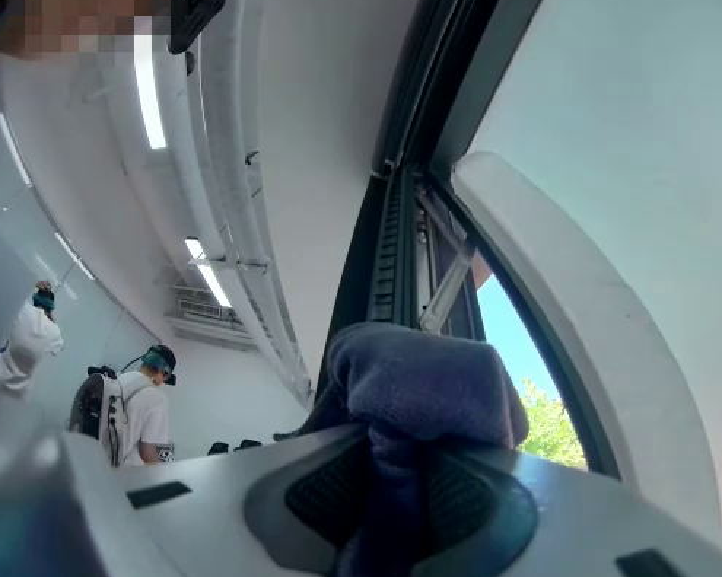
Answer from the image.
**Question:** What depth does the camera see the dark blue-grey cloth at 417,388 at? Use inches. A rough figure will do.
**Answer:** 3 in.

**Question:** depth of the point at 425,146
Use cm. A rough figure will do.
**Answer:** 29 cm.

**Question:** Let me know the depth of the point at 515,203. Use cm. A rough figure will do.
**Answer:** 22 cm.

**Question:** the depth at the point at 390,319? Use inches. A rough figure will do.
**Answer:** 6 in.

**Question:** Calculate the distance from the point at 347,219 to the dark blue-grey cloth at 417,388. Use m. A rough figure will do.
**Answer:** 0.52 m.

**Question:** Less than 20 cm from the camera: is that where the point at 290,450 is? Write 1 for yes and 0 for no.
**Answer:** 1

